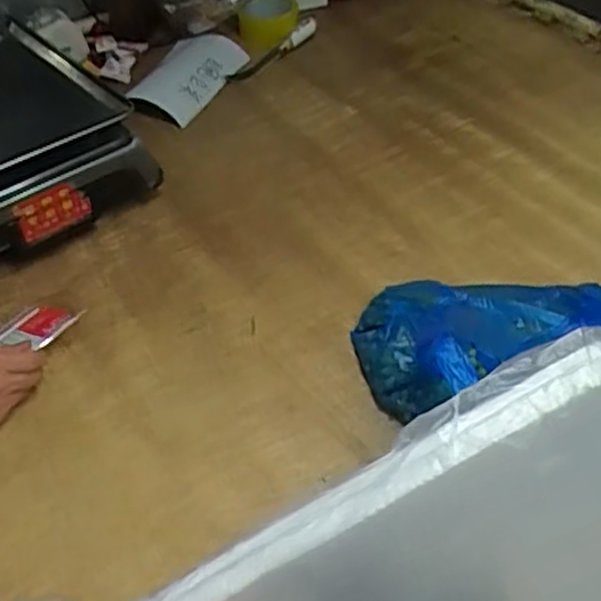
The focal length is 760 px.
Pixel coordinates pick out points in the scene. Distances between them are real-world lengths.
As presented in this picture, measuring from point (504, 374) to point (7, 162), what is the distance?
22.76 inches

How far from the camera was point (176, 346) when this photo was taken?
77.9 centimetres

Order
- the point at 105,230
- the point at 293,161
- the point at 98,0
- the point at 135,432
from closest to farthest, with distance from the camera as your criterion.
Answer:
the point at 135,432 < the point at 105,230 < the point at 293,161 < the point at 98,0

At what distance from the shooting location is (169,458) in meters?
0.694

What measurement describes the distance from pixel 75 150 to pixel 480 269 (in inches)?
18.24

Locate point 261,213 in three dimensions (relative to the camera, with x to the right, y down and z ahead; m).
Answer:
(-0.050, -0.110, 0.952)

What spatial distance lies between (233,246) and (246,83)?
1.097ft

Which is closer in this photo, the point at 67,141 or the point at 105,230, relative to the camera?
the point at 67,141

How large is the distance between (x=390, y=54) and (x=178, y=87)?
339 millimetres

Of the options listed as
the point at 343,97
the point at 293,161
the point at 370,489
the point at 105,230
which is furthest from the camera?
the point at 343,97

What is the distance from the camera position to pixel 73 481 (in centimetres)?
67.6

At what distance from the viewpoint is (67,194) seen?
0.837 meters

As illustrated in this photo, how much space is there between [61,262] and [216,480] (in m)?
0.328

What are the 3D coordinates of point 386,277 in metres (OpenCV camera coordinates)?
(0.094, -0.026, 0.829)

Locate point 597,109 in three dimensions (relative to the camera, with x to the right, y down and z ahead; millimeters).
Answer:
(430, -278, 1095)

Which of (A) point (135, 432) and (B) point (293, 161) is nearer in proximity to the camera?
(A) point (135, 432)

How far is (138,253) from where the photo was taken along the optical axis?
878 mm

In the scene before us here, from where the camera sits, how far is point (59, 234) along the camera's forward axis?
0.860m

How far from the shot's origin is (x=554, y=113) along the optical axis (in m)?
1.087

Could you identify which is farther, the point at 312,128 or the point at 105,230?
the point at 312,128

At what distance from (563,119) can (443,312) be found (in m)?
0.501

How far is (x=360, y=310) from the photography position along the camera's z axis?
79.7 cm

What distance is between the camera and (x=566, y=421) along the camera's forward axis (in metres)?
0.335
